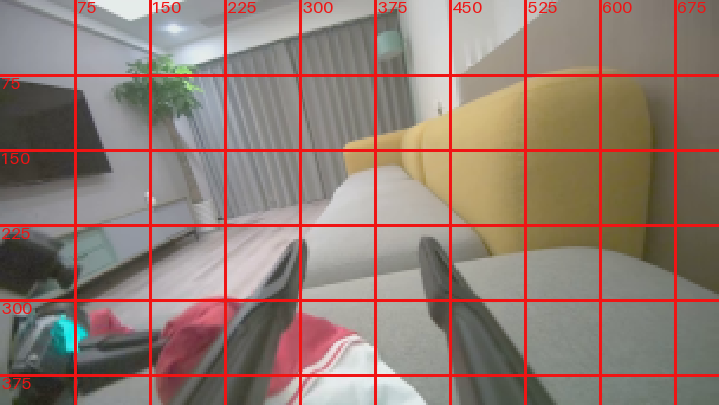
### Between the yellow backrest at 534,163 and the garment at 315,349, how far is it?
546 mm

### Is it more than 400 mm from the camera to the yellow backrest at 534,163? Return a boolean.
True

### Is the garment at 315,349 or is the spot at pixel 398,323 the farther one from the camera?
The spot at pixel 398,323

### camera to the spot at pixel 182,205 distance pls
2884 mm

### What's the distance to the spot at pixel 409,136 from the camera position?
2046 mm

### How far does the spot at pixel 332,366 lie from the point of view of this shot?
286 mm

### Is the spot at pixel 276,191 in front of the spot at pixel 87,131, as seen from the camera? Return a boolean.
False

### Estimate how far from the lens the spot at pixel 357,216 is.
995 mm

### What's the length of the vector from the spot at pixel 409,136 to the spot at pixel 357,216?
1283 mm

